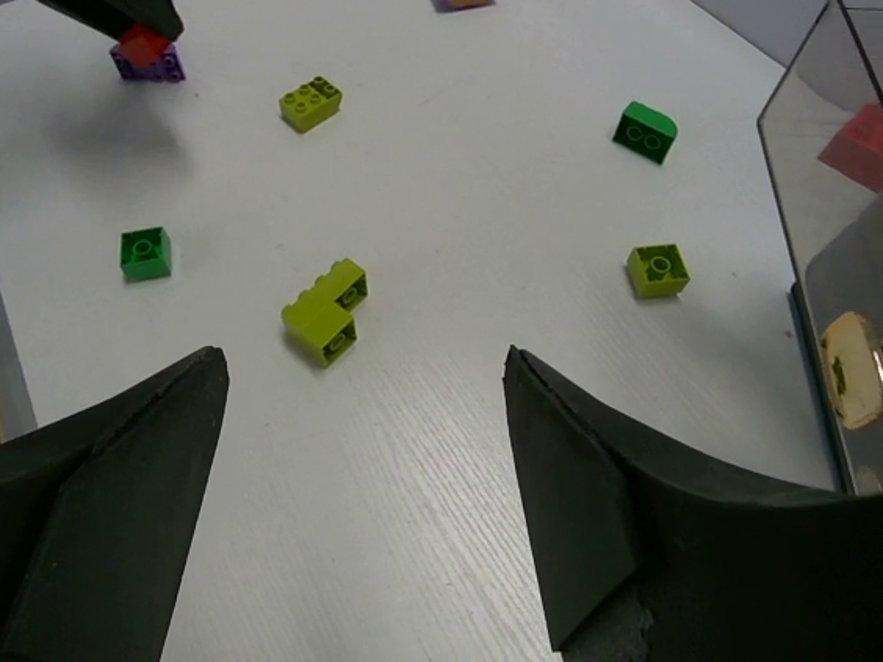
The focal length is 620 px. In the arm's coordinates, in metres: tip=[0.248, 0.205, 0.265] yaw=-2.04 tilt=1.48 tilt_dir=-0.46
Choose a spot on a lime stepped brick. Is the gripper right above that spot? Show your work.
Lime stepped brick: at (315, 102)
Where the gripper would land: (385, 561)
Offset right in the picture ~ -0.066 m
Offset up in the picture ~ 0.368 m
Picture right, in the arm's axes = (cos(yaw), sin(yaw)) = (cos(-2.04), sin(-2.04)) = (-0.452, -0.892)
Picture up, in the arm's axes = (-sin(yaw), cos(yaw)) = (0.892, -0.452)
Move = offset right * picture right + offset up * picture up = -0.066 * (-0.452, -0.892) + 0.368 * (0.892, -0.452) = (0.358, -0.107) m
New position = tip + move = (0.248, 0.205) + (0.358, -0.107) = (0.606, 0.098) m
Length of the move = sqrt(0.358**2 + (-0.107)**2) = 0.374 m
Lined up (within 0.02 m)? 0.374 >= 0.02, so no
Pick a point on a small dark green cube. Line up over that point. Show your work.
Small dark green cube: at (144, 259)
Where the gripper would land: (385, 561)
Offset right in the picture ~ -0.183 m
Offset up in the picture ~ 0.206 m
Picture right, in the arm's axes = (cos(yaw), sin(yaw)) = (cos(-2.04), sin(-2.04)) = (-0.452, -0.892)
Picture up, in the arm's axes = (-sin(yaw), cos(yaw)) = (0.892, -0.452)
Move = offset right * picture right + offset up * picture up = -0.183 * (-0.452, -0.892) + 0.206 * (0.892, -0.452) = (0.266, 0.070) m
New position = tip + move = (0.248, 0.205) + (0.266, 0.070) = (0.514, 0.275) m
Length of the move = sqrt(0.266**2 + 0.070**2) = 0.275 m
Lined up before the move (within 0.02 m)? 0.275 >= 0.02, so no
